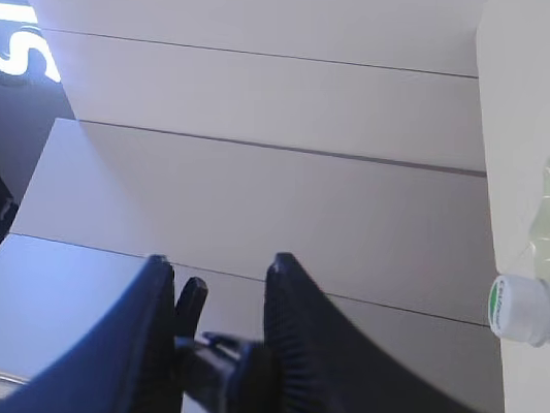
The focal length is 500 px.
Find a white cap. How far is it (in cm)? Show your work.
Location: (519, 302)
Edge pixels: (519, 277), (519, 341)
Apparent size = 341 - 277 = 64 px
Physical size ~ 3.1 cm
Depth = focal length * physical size / apparent size = 500 * 3.1 / 64 = 24.2 cm
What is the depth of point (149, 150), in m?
1.638
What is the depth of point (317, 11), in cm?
119.2
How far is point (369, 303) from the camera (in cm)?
129.4
